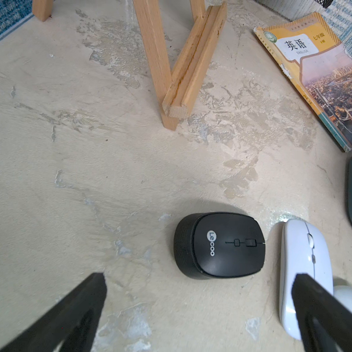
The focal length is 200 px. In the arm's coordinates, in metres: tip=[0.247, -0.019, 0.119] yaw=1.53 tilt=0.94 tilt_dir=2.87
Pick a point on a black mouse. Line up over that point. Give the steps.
Black mouse: pixel (221, 246)
Where the gripper would land: (168, 276)
Gap right in the image ≈ 0.042 m
Gap up in the image ≈ 0.023 m
Image right, in the arm's axes = (cos(yaw), sin(yaw)) = (cos(1.53), sin(1.53)) = (0.041, 0.999)
Image up, in the arm's axes = (-sin(yaw), cos(yaw)) = (-0.999, 0.041)
Move = gap right · image right + gap up · image up = 0.042 · (0.041, 0.999) + 0.023 · (-0.999, 0.041) = (-0.021, 0.043) m
Target = tip + move = (0.247, -0.019) + (-0.021, 0.043) = (0.226, 0.024) m
Distance to move = √((-0.021)² + 0.043²) = 0.048 m
Lined up before the move (within 0.02 m)? 0.048 ≥ 0.02, so no
